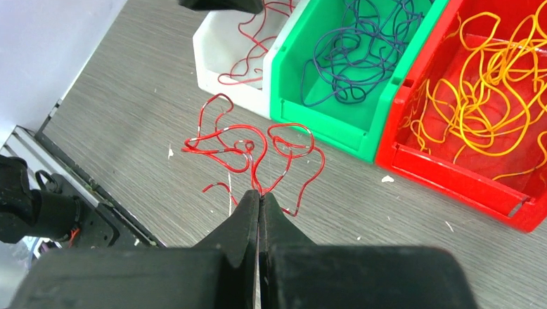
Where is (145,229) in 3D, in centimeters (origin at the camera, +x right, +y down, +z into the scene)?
(-16.9, 9.9, 39.1)

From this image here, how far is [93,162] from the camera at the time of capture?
1.558 feet

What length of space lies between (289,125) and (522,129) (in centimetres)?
20.5

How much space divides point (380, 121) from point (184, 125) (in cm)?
27.4

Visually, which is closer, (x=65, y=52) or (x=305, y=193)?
(x=305, y=193)

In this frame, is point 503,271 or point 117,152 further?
point 117,152

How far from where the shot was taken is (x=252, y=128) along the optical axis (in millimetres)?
375

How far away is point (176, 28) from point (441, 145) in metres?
0.436

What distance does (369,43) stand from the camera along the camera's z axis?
1.145 feet

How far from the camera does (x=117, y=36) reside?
1.869 ft

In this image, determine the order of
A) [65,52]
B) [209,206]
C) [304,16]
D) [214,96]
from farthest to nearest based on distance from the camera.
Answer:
[65,52] → [214,96] → [209,206] → [304,16]

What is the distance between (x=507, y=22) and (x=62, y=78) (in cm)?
75.5

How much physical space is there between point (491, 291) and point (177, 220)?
1.056ft

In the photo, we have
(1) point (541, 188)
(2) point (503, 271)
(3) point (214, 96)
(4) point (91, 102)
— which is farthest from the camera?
(4) point (91, 102)

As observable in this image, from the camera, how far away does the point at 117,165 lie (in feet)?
1.479

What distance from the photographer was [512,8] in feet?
0.839

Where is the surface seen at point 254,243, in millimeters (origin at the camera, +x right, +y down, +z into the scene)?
(-5, 24, 83)

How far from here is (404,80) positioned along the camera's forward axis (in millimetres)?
240

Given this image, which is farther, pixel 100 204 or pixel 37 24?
pixel 37 24

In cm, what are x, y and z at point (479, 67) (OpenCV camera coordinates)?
(18.0, -7.6, 27.0)

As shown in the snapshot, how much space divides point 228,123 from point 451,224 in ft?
0.881

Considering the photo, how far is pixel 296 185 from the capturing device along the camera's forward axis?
33.0 centimetres

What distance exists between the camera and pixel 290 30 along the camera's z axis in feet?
0.992
